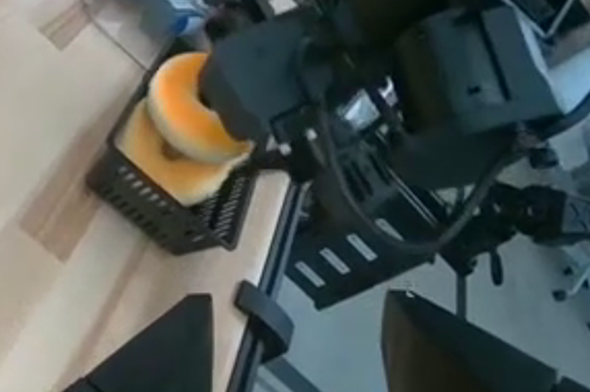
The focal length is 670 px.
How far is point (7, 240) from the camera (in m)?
0.393
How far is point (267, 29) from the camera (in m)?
0.353
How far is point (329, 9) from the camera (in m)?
0.354
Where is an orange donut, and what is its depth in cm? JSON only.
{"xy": [188, 122], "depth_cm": 40.9}
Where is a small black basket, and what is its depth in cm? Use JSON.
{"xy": [188, 227], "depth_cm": 44.8}
